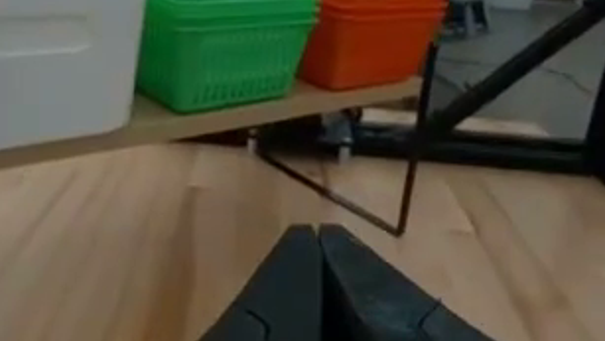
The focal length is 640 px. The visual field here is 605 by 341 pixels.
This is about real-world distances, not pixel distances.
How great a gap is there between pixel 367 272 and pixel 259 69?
13.42 inches

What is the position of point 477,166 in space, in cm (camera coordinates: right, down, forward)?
(20.7, -0.5, 77.3)

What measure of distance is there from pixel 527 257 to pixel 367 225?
143 mm

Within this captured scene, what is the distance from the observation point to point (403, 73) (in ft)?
1.671

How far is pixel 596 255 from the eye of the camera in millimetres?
601

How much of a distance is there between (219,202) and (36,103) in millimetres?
300

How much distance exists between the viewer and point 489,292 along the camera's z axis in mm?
523

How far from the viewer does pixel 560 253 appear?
0.597 meters

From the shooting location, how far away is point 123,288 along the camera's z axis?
0.467 m

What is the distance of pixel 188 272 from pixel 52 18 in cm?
24.4

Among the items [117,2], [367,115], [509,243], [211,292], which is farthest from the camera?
[367,115]

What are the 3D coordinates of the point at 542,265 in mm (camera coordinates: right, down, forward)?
(209, 82, 574)

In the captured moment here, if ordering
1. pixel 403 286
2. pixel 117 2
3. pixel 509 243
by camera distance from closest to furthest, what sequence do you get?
pixel 403 286, pixel 117 2, pixel 509 243

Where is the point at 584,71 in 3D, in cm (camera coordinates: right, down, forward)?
(203.0, -71.7, 470.6)

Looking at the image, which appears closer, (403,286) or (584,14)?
(403,286)

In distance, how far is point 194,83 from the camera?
39.2 centimetres

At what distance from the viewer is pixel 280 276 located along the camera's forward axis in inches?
3.31

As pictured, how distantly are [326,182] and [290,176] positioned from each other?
0.038m

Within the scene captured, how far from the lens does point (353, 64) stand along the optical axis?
1.534 ft

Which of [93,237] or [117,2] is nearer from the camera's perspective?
[117,2]

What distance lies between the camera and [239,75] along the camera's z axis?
409mm

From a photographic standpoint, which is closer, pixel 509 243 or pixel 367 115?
pixel 509 243

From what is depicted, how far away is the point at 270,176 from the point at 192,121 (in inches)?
11.48
